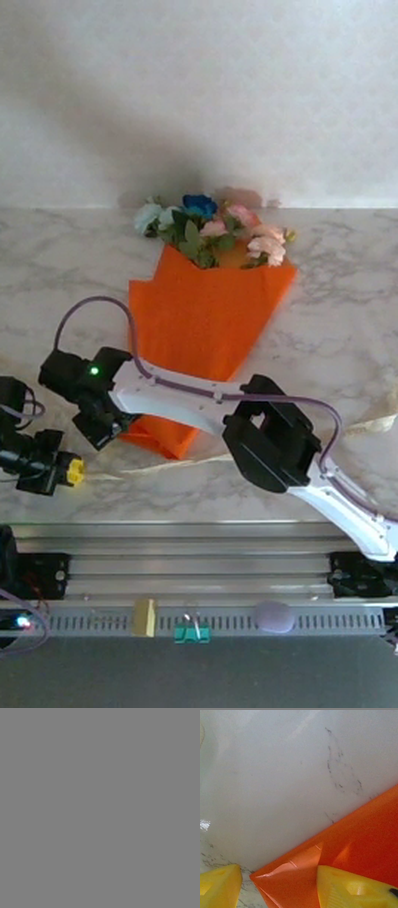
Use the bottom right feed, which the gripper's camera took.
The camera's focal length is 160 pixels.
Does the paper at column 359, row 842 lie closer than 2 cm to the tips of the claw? no
